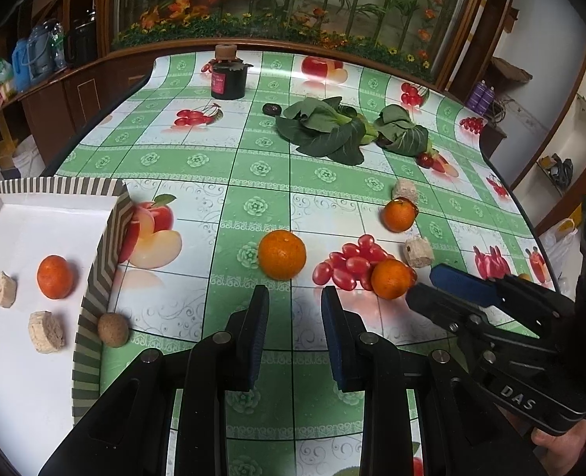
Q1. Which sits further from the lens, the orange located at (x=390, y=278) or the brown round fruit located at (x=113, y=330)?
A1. orange

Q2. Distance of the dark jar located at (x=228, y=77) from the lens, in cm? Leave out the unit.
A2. 29.9

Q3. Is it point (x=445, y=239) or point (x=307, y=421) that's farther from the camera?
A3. point (x=445, y=239)

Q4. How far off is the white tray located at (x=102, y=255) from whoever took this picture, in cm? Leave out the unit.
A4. 12.4

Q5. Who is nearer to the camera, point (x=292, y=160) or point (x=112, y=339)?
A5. point (x=112, y=339)

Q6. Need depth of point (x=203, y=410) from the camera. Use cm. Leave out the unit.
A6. 4.5

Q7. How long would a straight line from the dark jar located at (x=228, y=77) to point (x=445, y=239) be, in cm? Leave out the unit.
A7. 37.1

